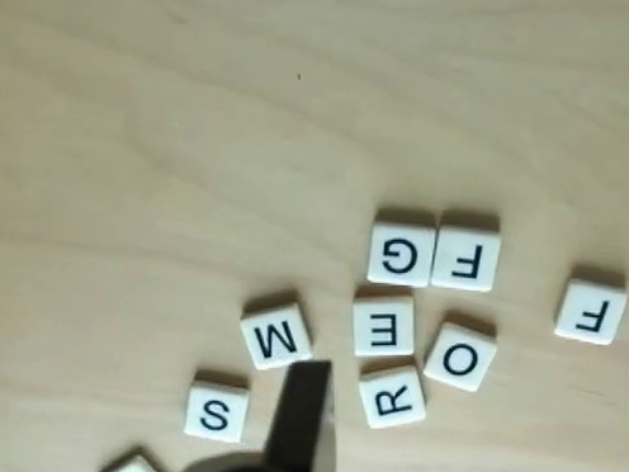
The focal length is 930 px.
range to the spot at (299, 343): 28.8 centimetres
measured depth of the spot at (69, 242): 28.5 centimetres
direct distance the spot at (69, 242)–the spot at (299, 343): 7.4 centimetres
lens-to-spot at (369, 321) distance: 28.5 centimetres
